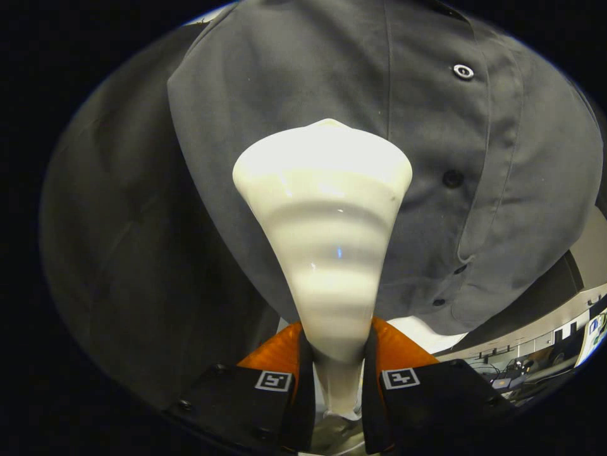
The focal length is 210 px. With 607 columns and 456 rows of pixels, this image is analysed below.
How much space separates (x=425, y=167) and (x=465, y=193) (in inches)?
1.60

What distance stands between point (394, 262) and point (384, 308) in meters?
0.086

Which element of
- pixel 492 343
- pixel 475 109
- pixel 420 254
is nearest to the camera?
pixel 475 109

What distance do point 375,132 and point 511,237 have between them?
17.2cm

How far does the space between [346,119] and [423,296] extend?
20.8 cm

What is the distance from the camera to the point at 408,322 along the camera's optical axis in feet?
0.752

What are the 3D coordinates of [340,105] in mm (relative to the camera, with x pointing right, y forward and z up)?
(19, 107, 88)

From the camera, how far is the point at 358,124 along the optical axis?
11.1 cm

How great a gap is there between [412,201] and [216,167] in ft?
0.510

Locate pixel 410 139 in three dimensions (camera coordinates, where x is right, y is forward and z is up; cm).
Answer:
(6.3, 10.5, 6.5)

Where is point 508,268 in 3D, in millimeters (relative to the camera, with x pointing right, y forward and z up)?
(227, 142, -50)

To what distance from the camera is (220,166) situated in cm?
15.4

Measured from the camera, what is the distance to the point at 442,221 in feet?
0.439

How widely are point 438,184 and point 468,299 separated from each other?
0.186 metres

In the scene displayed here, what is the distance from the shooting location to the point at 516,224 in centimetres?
11.2

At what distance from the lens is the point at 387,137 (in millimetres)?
110

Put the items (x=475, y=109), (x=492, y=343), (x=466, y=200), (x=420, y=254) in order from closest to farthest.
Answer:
1. (x=475, y=109)
2. (x=466, y=200)
3. (x=420, y=254)
4. (x=492, y=343)

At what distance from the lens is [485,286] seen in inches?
6.50

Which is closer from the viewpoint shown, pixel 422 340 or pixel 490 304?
pixel 490 304

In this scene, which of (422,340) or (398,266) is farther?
(422,340)

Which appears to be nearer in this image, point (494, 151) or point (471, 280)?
point (494, 151)

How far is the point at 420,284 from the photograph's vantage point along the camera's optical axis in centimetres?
17.6

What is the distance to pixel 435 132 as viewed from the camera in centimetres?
9.7
